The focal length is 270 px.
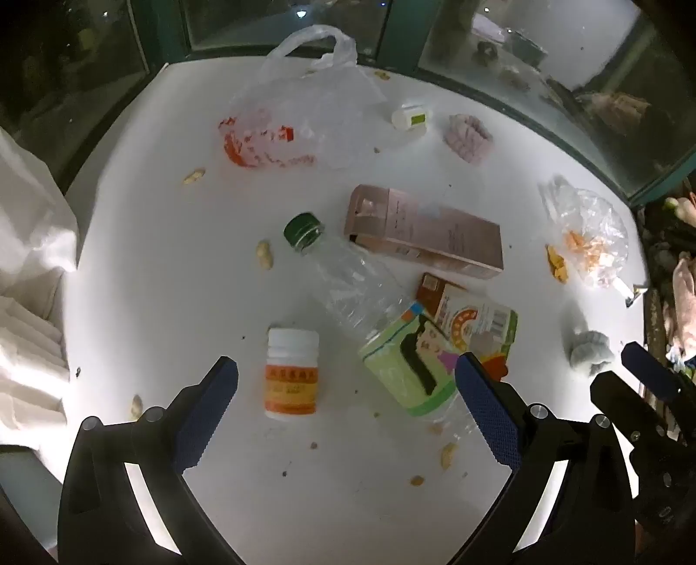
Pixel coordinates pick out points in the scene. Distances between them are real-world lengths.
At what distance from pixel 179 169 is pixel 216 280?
17.3cm

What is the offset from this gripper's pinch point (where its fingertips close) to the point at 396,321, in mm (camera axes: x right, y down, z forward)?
(37, -7, 57)

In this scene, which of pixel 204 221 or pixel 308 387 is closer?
pixel 308 387

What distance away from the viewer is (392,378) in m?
0.188

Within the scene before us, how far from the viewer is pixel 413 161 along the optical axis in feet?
1.053

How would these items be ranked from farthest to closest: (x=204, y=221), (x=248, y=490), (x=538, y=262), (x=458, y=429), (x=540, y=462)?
(x=538, y=262)
(x=204, y=221)
(x=458, y=429)
(x=248, y=490)
(x=540, y=462)

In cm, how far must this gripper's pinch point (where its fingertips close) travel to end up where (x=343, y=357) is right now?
11.1

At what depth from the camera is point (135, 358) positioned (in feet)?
0.676

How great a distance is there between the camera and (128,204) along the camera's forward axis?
10.04 inches

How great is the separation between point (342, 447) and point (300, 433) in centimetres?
4.1

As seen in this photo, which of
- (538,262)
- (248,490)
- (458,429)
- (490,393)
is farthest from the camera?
(538,262)

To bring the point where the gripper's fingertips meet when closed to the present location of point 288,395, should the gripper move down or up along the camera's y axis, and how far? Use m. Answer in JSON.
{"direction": "down", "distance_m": 0.049}

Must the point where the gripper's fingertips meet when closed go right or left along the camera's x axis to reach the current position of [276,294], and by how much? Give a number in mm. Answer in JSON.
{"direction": "left", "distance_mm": 64}

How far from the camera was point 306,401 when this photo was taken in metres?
0.189

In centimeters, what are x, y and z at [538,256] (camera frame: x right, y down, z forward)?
(27.2, -3.7, 30.4)

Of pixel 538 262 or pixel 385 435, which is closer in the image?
pixel 385 435

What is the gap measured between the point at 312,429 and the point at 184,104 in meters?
0.511

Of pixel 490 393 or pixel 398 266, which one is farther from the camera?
pixel 398 266

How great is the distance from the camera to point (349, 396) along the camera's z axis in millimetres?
226

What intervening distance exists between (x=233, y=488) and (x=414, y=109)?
50.6cm

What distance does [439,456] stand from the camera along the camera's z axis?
0.703 feet

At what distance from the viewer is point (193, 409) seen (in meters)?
0.075

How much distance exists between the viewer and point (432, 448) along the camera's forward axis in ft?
0.710

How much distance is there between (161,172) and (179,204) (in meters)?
0.074

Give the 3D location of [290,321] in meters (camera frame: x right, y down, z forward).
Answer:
(-0.050, 0.035, 0.241)

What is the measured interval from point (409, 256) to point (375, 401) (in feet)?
0.476

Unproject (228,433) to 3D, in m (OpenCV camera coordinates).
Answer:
(-0.107, 0.138, 0.201)
